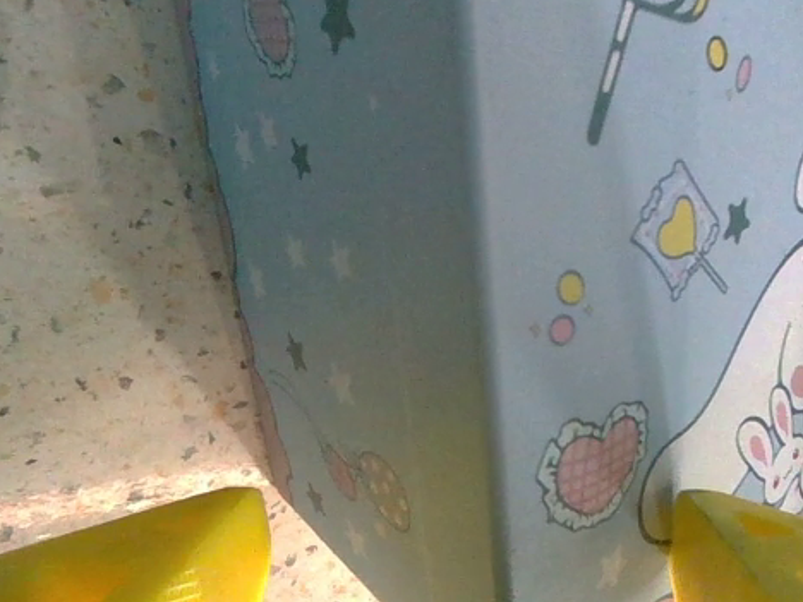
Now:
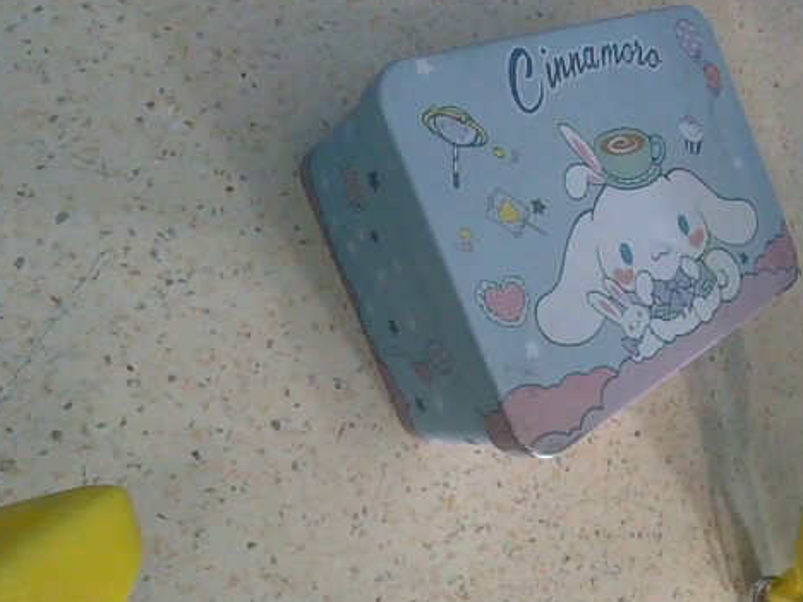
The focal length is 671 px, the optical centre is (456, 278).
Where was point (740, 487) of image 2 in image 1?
hidden
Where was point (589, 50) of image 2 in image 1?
out of view
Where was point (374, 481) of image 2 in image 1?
out of view
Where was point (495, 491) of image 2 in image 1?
hidden
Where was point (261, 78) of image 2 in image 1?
out of view
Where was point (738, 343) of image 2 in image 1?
hidden
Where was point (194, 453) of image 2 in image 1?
out of view
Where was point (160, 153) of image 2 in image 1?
out of view
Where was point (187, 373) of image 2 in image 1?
out of view
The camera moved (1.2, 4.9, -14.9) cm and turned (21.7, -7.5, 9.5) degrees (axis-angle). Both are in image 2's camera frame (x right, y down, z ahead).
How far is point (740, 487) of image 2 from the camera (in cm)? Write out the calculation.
Same point in image 1: hidden, so can't triangulate
Depth by eye ~ 35.7 cm
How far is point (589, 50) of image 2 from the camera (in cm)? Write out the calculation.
Same point in image 1: out of view, so can't triangulate
Depth by eye ~ 24.2 cm
